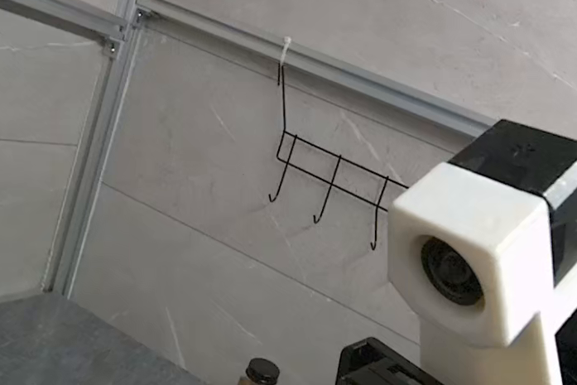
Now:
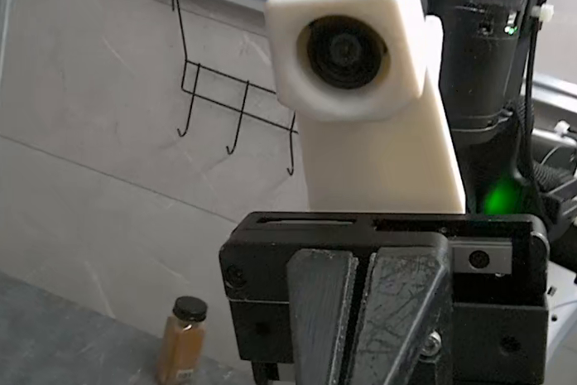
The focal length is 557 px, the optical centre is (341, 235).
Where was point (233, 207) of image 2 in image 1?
[312, 275]
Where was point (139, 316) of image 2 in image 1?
[210, 371]
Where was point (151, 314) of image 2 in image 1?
[222, 370]
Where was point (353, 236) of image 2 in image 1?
moved
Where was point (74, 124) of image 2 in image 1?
[173, 181]
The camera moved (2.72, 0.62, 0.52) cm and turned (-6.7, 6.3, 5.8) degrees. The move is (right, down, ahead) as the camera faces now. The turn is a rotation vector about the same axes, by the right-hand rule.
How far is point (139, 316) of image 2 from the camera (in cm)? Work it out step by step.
In image 1: (210, 371)
Lens distortion: small, but non-square pixels can throw off triangulation
Depth: about 89.7 cm
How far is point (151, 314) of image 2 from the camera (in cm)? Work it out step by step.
In image 1: (222, 370)
Lens distortion: small, but non-square pixels can throw off triangulation
Depth: about 89.2 cm
